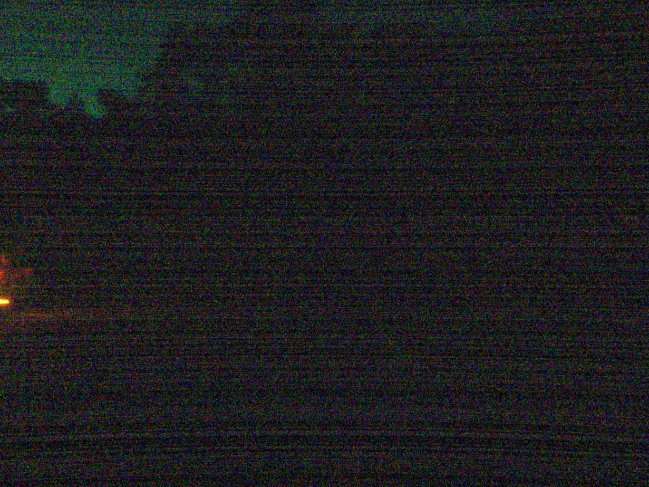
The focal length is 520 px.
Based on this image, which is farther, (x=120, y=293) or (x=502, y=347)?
(x=120, y=293)

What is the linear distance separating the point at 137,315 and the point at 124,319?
34.8 inches

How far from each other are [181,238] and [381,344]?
1618 cm

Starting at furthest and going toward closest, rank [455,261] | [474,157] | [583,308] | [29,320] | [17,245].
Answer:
[17,245] > [474,157] > [455,261] > [29,320] > [583,308]

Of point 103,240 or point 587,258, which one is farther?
point 103,240

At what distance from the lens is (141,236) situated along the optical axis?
24.6 m

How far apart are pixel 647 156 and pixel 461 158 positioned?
266 inches

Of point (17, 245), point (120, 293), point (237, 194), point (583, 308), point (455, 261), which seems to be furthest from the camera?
point (17, 245)

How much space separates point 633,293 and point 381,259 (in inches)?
268

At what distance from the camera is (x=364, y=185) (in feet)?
78.6

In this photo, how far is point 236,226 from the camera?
73.2ft

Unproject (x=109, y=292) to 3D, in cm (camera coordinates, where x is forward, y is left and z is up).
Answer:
(1765, 741, -162)

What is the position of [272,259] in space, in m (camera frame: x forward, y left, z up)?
(18.38, 1.85, -0.54)

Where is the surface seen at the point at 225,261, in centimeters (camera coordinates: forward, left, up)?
(1966, 380, -67)

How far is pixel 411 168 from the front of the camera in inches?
869

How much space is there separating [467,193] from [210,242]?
10497 mm

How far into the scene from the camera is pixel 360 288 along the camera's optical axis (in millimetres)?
15231

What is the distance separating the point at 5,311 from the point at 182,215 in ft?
51.9

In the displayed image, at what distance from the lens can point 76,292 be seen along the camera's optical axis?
19.2m

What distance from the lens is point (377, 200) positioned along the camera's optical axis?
1964 centimetres

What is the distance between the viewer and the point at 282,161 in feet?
121

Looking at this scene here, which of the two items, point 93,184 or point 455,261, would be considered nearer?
point 455,261

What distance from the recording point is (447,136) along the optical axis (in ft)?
73.2
